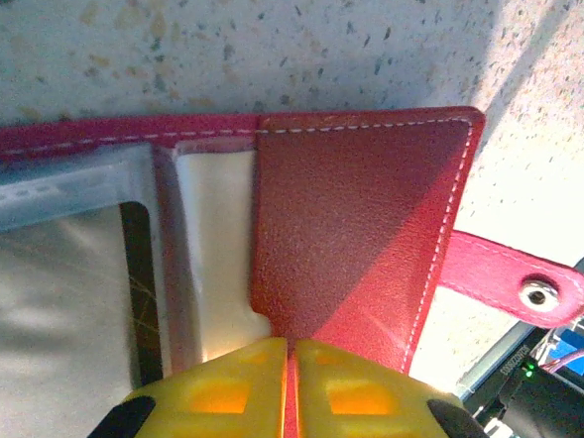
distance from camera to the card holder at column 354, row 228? about 89 mm
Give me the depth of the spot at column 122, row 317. about 64 mm
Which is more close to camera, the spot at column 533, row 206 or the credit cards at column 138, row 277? the credit cards at column 138, row 277
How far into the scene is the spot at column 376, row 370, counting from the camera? about 73 mm
